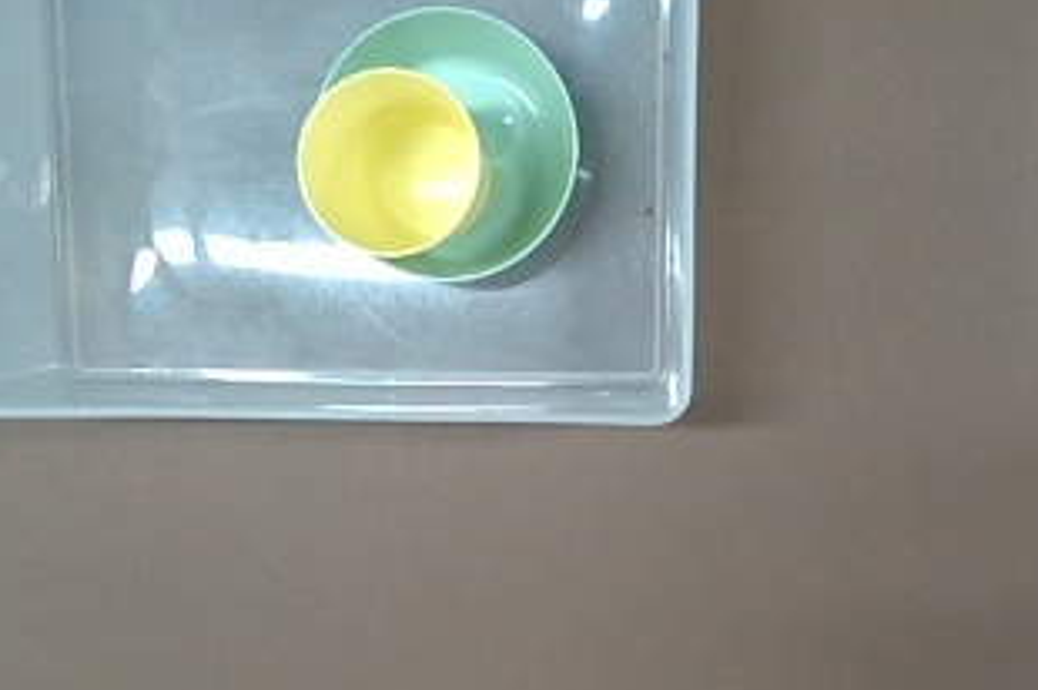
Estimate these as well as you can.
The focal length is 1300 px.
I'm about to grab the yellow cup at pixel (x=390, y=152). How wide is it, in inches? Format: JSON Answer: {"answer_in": 3.0}
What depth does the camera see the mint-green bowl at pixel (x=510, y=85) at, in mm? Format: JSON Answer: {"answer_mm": 594}
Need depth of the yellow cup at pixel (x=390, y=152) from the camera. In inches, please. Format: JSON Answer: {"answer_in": 21.6}
